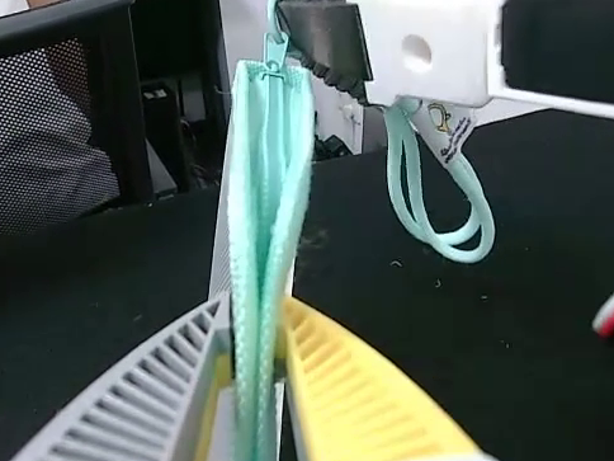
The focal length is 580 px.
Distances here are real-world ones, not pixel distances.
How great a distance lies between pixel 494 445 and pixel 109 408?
10.85 inches

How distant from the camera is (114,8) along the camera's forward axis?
21.05 inches

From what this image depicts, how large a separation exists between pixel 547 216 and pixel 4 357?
425 millimetres

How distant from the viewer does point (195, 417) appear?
3.81 inches

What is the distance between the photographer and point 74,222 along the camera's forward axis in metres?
0.502

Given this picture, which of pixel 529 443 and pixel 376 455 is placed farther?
pixel 529 443

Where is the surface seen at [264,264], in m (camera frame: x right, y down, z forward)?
(-0.009, 0.007, 0.126)

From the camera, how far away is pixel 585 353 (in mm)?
369

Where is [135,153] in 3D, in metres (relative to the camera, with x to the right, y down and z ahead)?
(-0.201, -0.090, 0.663)

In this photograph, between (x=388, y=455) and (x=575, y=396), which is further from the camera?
(x=575, y=396)

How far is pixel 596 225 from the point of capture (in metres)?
0.478

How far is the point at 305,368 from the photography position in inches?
4.18

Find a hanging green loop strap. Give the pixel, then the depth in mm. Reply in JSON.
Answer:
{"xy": [437, 197], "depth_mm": 516}

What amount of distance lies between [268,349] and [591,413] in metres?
0.286

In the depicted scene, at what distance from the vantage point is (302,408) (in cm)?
9.8

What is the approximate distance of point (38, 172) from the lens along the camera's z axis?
0.622m

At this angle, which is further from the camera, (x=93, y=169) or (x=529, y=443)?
(x=93, y=169)

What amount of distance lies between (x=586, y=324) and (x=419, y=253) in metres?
0.122
